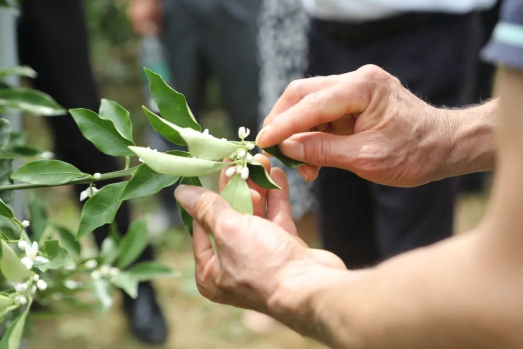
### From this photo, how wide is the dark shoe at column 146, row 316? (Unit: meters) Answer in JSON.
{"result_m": 0.09}

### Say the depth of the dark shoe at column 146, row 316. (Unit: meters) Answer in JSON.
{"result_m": 2.78}

